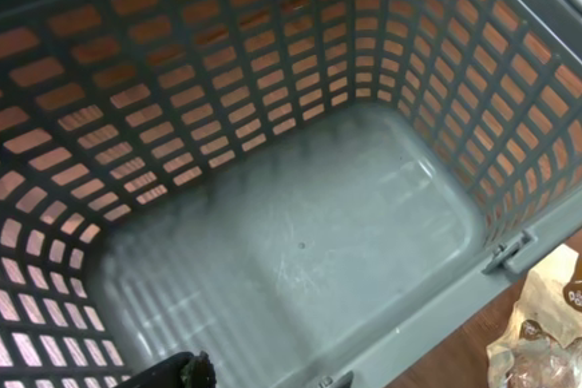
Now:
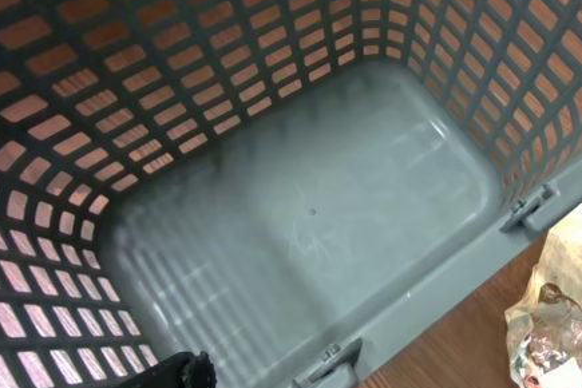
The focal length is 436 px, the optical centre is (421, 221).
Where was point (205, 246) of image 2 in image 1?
[193, 277]
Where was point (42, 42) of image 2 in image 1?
[54, 80]
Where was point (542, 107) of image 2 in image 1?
[523, 153]
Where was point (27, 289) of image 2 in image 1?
[16, 318]
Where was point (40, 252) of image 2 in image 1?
[30, 280]
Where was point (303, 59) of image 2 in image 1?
[298, 99]
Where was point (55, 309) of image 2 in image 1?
[42, 338]
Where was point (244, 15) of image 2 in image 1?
[245, 59]
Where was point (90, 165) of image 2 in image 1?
[85, 195]
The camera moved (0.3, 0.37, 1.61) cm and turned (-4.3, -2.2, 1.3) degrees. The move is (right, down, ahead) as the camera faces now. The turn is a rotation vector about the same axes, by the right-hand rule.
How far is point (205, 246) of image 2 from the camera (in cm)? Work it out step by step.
Same point in image 1: (193, 277)
Lens distortion: small
Corrected for the turn = (193, 277) rotated by (4.3, 2.2, -1.3) degrees = (216, 248)
Disparity in x = 216 − 205 = 11 px
Pixels from centre = 216 − 421 = -205 px
Depth = (focal length × move right − pixels from centre × move ahead) ÷ disparity = (436 × 0.3 − (-205) × 1.61) ÷ 11 = (130.8 − (-330.05)) ÷ 11 = 460.85 ÷ 11 = 41.9 cm
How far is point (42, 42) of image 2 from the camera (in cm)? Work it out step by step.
Same point in image 1: (54, 80)
Lens distortion: too large to triangulate
Depth ≈ 26.6 cm
